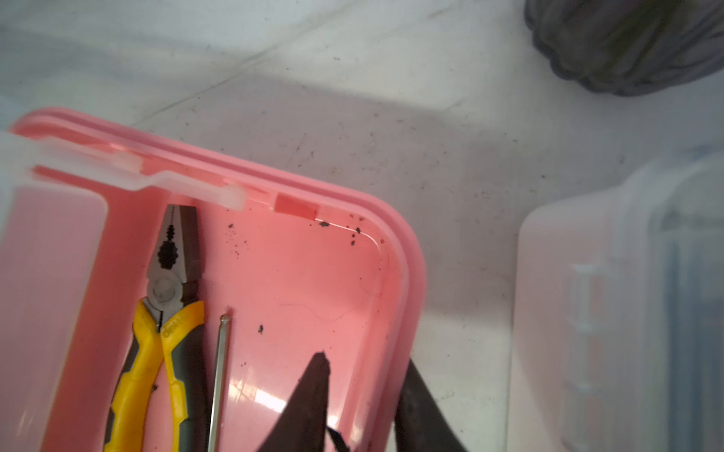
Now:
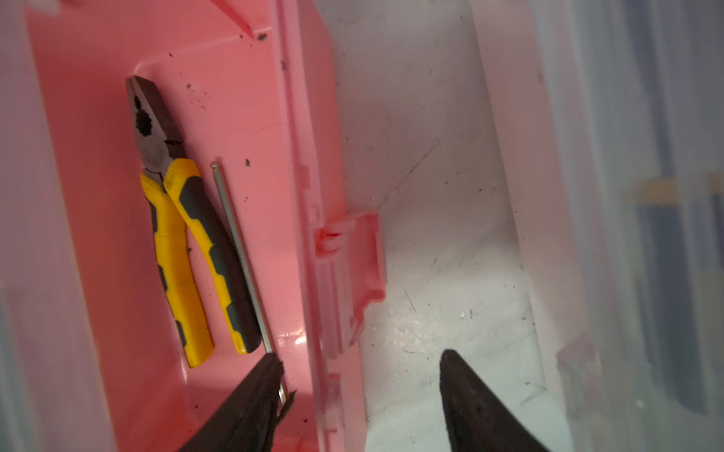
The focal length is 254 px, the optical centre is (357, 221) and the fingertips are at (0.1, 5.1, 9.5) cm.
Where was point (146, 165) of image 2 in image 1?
[150, 296]
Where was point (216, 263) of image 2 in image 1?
[183, 438]
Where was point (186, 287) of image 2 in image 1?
[130, 440]
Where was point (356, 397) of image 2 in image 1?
out of view
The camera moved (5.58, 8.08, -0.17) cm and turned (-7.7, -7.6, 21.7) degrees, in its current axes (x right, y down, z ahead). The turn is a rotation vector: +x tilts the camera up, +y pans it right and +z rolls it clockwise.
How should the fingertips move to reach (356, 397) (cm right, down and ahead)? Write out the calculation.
In image 1: out of view, so can't triangulate
Estimated depth ≈ 15.2 cm
Right of the camera ≈ 0.0 cm
Down from the camera ≈ 9.9 cm
From the fingertips = (right, down, depth) − fingertips = (0.0, 9.9, 15.2) − (0.1, 5.1, 9.5) = (-0.1, 4.8, 5.7) cm
If I closed now, would that point be between the fingertips? no
